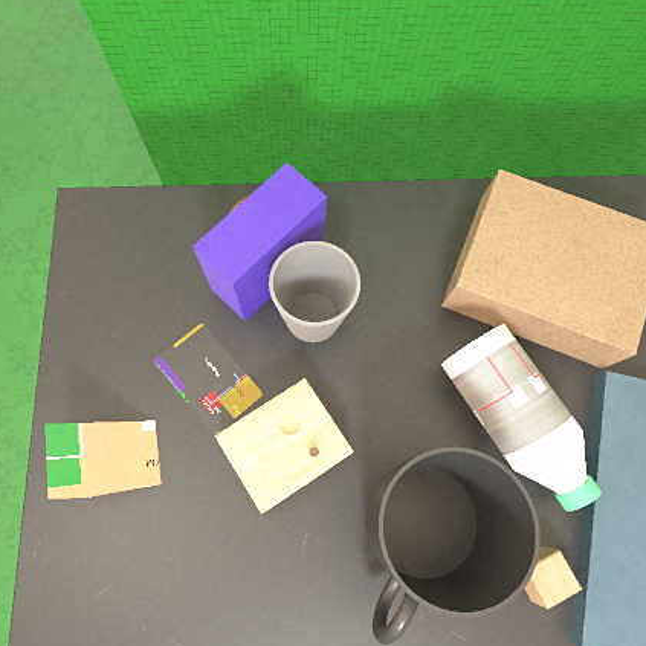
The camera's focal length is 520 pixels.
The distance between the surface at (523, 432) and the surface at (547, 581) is 4.3 inches.
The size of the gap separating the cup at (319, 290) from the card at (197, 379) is 2.1 inches.
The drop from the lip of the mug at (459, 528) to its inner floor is 3.9 inches.
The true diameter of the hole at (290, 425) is 0.6 inches.
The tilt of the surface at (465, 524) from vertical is 90 deg.
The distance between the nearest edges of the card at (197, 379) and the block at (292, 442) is 0.3 inches.
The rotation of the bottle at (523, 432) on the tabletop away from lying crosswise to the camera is 58 deg.
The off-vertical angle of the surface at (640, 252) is 90 deg.
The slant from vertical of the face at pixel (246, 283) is 1 deg.
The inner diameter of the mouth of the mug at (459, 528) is 3.7 inches.
